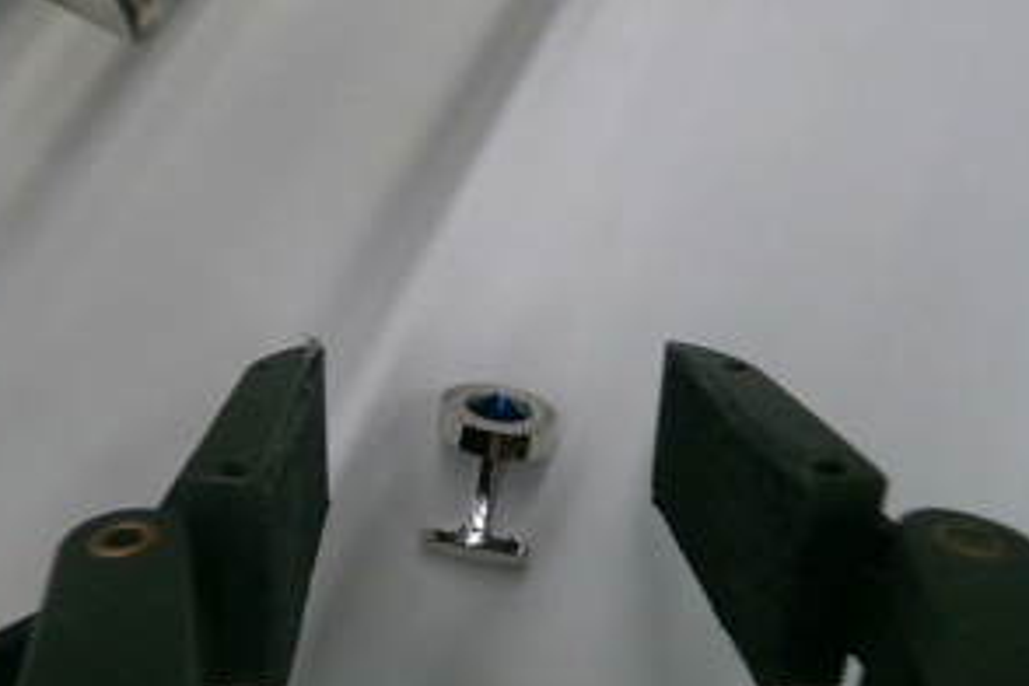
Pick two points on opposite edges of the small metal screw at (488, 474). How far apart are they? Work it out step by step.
True span ≈ 2.9 cm
Endpoints: (475, 559), (502, 386)
Apparent span = sqrt((502 - 475)^2 + (559 - 386)^2) = 175 px
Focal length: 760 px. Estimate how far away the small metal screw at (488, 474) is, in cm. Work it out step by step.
Depth = focal length * true span / apparent span = 760 * 2.9 / 175 = 12.6 cm
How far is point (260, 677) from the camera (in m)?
0.075
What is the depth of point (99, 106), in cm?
15.1
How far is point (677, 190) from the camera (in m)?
0.142
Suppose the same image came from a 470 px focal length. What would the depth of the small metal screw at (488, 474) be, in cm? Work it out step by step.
Depth = focal length * true span / apparent span = 470 * 2.9 / 175 = 7.8 cm
